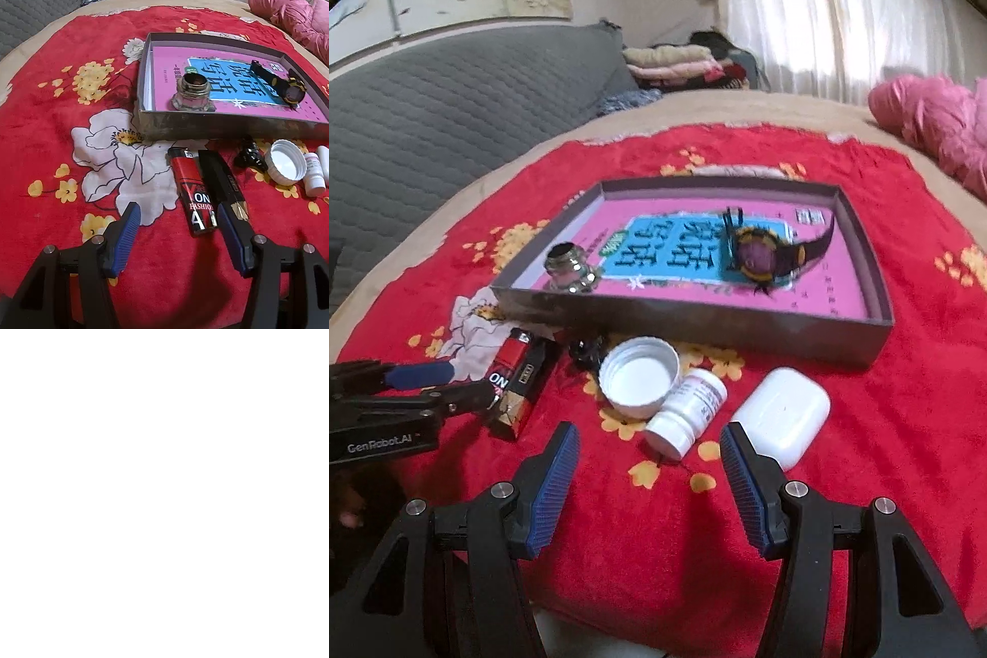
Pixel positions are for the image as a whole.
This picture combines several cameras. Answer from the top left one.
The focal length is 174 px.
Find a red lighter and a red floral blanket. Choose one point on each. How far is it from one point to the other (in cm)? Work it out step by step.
Red lighter: pixel (195, 192), depth ≈ 13.6 cm
Red floral blanket: pixel (41, 138), depth ≈ 14.3 cm
Gap across the image ≈ 17.1 cm
Depth gap = 14.3 - 13.6 = 0.7 cm
Total distance = sqrt(gap across the image^2 + depth gap^2) = sqrt(17.1^2 + 0.7^2) = 17.1 cm
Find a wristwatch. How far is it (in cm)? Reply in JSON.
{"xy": [287, 87], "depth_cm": 19.6}
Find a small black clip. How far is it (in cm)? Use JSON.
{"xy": [248, 155], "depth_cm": 15.9}
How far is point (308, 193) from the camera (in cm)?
14.7
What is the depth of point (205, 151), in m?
0.161
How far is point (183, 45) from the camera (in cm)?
27.3
